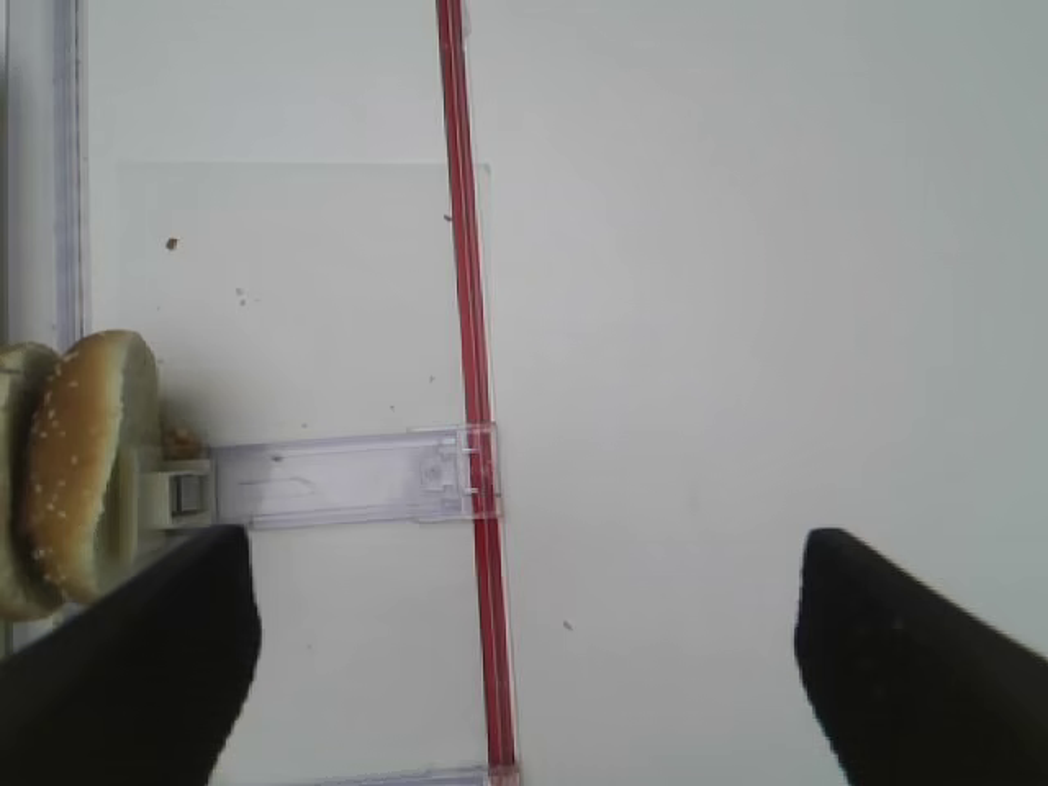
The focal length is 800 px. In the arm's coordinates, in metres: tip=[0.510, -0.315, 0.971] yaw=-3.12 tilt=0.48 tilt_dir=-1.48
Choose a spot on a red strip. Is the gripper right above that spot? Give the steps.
Red strip: pixel (477, 493)
Going straight down, the gripper lands at: (540, 498)
Gap right in the picture ≈ -0.026 m
Gap up in the picture ≈ 0.002 m
Picture right, in the arm's axes = (cos(yaw), sin(yaw)) = (cos(-3.12), sin(-3.12)) = (-1.000, -0.022)
Picture up, in the arm's axes = (-sin(yaw), cos(yaw)) = (0.022, -1.000)
Move = gap right × picture right + gap up × picture up = -0.026 × (-1.000, -0.022) + 0.002 × (0.022, -1.000) = (0.026, -0.001) m
Target = tip + move = (0.510, -0.315) + (0.026, -0.001) = (0.536, -0.316) m
Distance to move = √(0.026² + (-0.001)²) = 0.026 m
Lined up (within 0.02 m)? 0.026 ≥ 0.02, so no
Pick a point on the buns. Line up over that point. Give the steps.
Buns: pixel (82, 460)
Going straight down, the gripper lands at: (540, 498)
Gap right in the picture ≈ -0.137 m
Gap up in the picture ≈ 0.016 m
Picture right, in the arm's axes = (cos(yaw), sin(yaw)) = (cos(-3.12), sin(-3.12)) = (-1.000, -0.022)
Picture up, in the arm's axes = (-sin(yaw), cos(yaw)) = (0.022, -1.000)
Move = gap right × picture right + gap up × picture up = -0.137 × (-1.000, -0.022) + 0.016 × (0.022, -1.000) = (0.137, -0.013) m
Target = tip + move = (0.510, -0.315) + (0.137, -0.013) = (0.647, -0.328) m
Distance to move = √(0.137² + (-0.013)²) = 0.138 m
Already lined up (within 0.02 m)? 0.138 ≥ 0.02, so no
